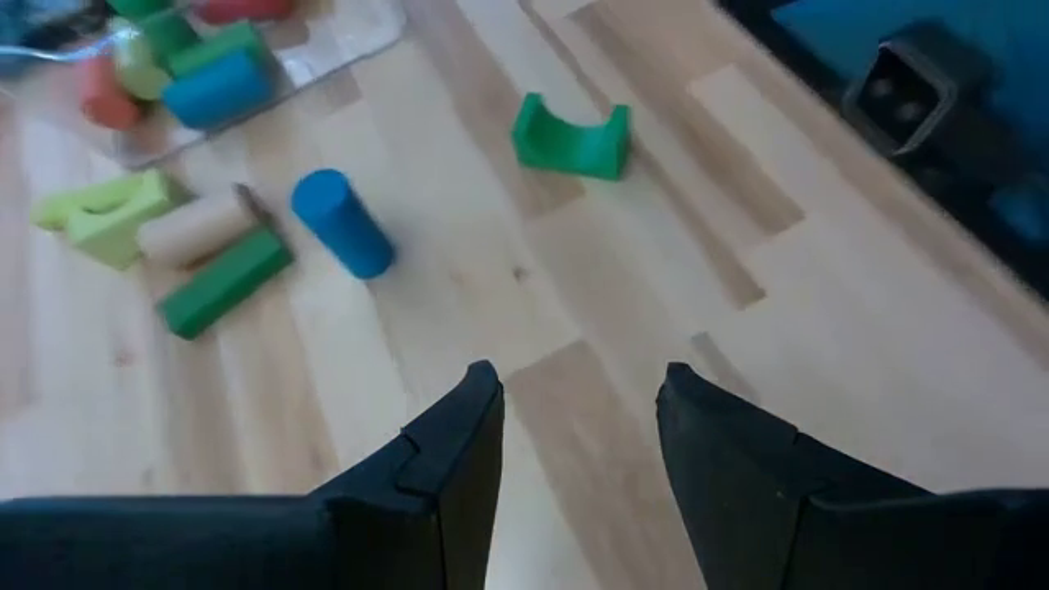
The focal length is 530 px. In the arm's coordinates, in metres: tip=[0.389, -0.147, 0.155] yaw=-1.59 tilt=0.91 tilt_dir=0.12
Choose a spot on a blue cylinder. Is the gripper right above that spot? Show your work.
Blue cylinder: at (330, 210)
Where the gripper would land: (615, 511)
Error right in the image ≈ -0.114 m
Error up in the image ≈ 0.121 m
Image right, in the arm's axes = (cos(yaw), sin(yaw)) = (cos(-1.59), sin(-1.59)) = (-0.019, -1.000)
Image up, in the arm's axes = (-sin(yaw), cos(yaw)) = (1.000, -0.019)
Move = error right * image right + error up * image up = -0.114 * (-0.019, -1.000) + 0.121 * (1.000, -0.019) = (0.123, 0.112) m
Target = tip + move = (0.389, -0.147) + (0.123, 0.112) = (0.512, -0.035) m
Distance to move = sqrt(0.123^2 + 0.112^2) = 0.166 m
Lined up (within 0.02 m)? 0.166 >= 0.02, so no
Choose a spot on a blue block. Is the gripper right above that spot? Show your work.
Blue block: at (227, 89)
Where the gripper would land: (615, 511)
Error right in the image ≈ -0.229 m
Error up in the image ≈ 0.262 m
Image right, in the arm's axes = (cos(yaw), sin(yaw)) = (cos(-1.59), sin(-1.59)) = (-0.019, -1.000)
Image up, in the arm's axes = (-sin(yaw), cos(yaw)) = (1.000, -0.019)
Move = error right * image right + error up * image up = -0.229 * (-0.019, -1.000) + 0.262 * (1.000, -0.019) = (0.266, 0.224) m
Target = tip + move = (0.389, -0.147) + (0.266, 0.224) = (0.655, 0.077) m
Distance to move = sqrt(0.266^2 + 0.224^2) = 0.348 m
Lined up (within 0.02 m)? 0.348 >= 0.02, so no
